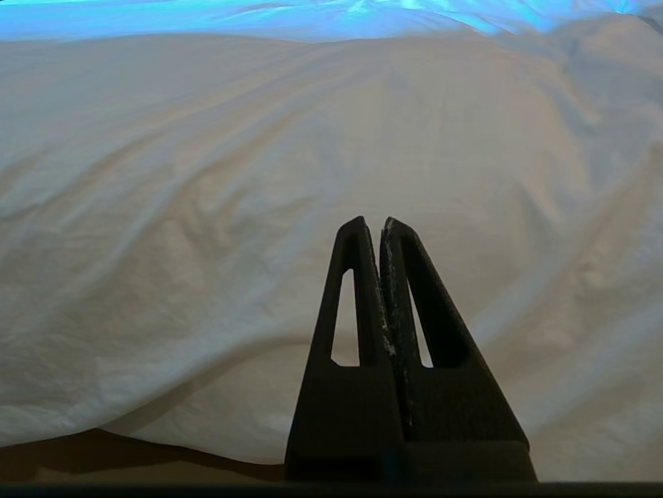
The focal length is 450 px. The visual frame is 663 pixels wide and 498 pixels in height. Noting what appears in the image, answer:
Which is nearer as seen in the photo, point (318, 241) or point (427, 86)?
point (318, 241)

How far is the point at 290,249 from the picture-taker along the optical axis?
35.7 cm

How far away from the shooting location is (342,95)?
1.389 ft

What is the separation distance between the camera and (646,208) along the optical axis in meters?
0.345

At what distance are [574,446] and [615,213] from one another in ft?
0.614

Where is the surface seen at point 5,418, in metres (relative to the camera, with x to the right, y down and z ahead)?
(-0.318, 0.166, 0.445)

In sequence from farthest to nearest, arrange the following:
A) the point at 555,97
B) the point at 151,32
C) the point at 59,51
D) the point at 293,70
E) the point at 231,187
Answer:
the point at 151,32 → the point at 59,51 → the point at 293,70 → the point at 555,97 → the point at 231,187

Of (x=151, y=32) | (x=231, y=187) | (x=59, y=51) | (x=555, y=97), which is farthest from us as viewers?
(x=151, y=32)

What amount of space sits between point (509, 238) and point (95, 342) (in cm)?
36.5

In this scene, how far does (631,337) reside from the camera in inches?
13.36

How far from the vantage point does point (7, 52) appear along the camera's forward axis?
53.0 centimetres

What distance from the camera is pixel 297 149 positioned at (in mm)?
388

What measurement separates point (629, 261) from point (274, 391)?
1.000 ft

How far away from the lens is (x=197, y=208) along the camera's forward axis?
1.248 ft

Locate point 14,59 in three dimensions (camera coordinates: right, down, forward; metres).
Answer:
(-0.357, -0.213, 0.514)

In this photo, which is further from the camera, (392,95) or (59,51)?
(59,51)

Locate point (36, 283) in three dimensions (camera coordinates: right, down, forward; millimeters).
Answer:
(-254, 29, 392)

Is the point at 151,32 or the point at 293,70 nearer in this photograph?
the point at 293,70

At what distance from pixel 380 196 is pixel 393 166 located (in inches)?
1.25

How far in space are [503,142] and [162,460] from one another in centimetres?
46.5

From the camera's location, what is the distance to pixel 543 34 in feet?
2.026

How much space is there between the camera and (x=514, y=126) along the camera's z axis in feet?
1.253

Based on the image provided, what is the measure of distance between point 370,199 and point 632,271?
21.4cm
